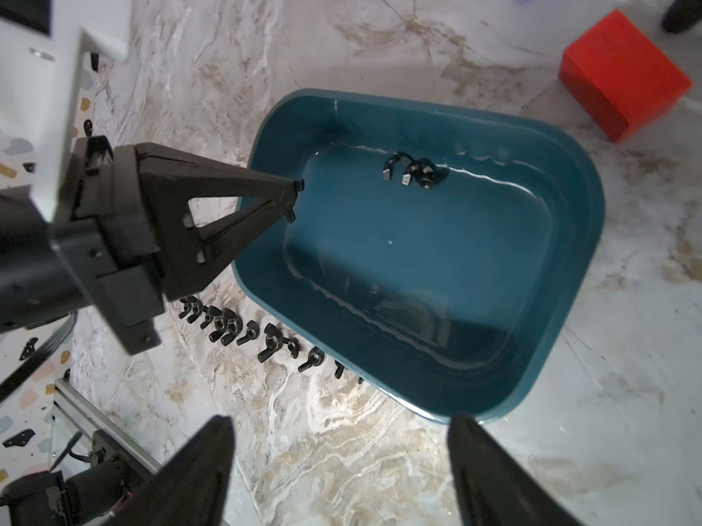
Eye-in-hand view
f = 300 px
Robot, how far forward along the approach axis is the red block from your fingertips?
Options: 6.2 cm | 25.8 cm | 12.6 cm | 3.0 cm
12.6 cm
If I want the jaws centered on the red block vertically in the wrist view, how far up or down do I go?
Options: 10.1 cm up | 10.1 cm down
10.1 cm up
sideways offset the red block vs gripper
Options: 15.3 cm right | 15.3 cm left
15.3 cm right
